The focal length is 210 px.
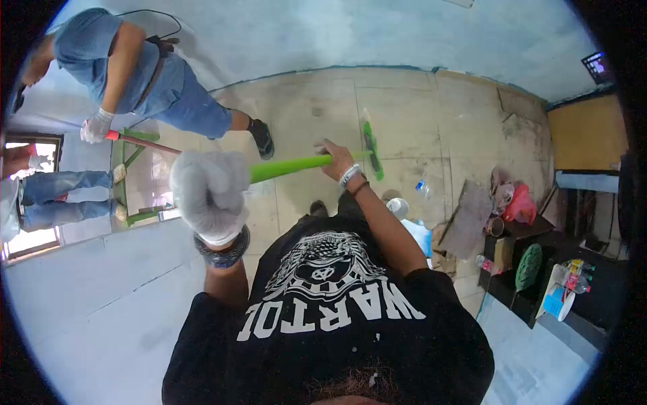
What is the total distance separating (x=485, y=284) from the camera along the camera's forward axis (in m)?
1.203

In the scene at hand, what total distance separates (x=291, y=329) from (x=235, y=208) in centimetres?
14.1

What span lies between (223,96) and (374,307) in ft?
5.149

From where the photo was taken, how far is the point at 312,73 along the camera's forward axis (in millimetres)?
1254

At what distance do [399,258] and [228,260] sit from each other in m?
0.289

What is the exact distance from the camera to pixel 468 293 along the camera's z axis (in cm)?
127.3

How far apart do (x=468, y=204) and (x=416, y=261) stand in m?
1.318

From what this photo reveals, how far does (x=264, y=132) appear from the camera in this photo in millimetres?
1292

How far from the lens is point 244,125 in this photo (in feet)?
3.591

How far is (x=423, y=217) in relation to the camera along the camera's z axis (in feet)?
4.306

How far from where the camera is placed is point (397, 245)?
37.4cm

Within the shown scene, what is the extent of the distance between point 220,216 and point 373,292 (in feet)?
0.628

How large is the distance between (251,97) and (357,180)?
47.81 inches

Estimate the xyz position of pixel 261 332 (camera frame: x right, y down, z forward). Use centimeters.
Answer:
(-6.0, 14.2, 19.2)

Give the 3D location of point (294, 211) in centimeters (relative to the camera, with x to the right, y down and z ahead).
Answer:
(-14.5, 5.8, 134.9)

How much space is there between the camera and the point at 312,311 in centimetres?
21.9

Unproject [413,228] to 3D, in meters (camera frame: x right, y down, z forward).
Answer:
(0.645, 0.171, 1.282)

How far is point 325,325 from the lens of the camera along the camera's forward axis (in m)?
0.197
